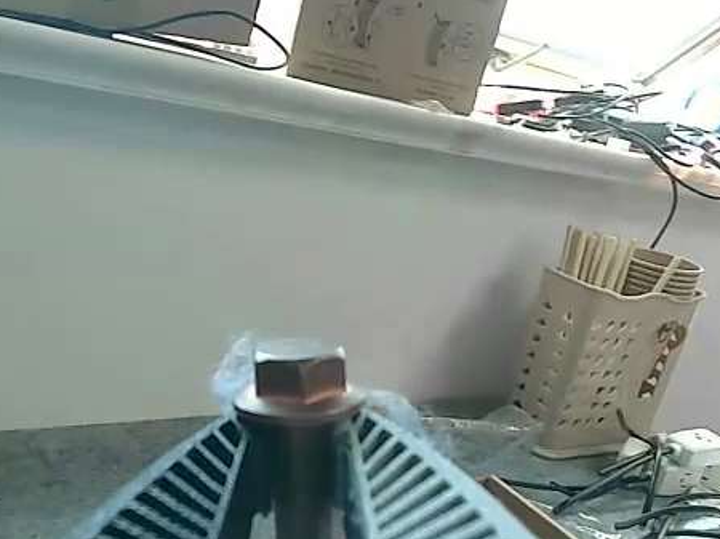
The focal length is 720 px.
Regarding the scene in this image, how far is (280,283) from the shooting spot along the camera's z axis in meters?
0.572

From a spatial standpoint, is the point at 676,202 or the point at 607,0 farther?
the point at 607,0

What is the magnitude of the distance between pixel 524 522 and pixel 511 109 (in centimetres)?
46.4

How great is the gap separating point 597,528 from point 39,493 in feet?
1.305

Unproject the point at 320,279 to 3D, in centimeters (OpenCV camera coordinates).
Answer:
(-3.2, 0.8, 59.2)

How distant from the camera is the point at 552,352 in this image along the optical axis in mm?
655

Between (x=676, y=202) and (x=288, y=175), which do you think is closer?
(x=288, y=175)

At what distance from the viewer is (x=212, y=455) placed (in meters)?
0.114

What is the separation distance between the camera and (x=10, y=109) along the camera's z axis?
1.420 feet

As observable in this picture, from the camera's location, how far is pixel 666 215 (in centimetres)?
80.0

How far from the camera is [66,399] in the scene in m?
0.506

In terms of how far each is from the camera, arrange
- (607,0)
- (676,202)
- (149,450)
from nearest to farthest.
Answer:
(149,450) < (676,202) < (607,0)

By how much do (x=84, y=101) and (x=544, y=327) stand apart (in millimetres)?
432

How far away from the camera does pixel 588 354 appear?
2.069 ft

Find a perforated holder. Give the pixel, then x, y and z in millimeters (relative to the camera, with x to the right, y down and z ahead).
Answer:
(605,343), at (213, 64, 638)

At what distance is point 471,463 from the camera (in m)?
0.601

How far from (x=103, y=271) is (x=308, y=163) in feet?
0.562

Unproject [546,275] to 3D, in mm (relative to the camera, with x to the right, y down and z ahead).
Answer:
(169, 6, 666)
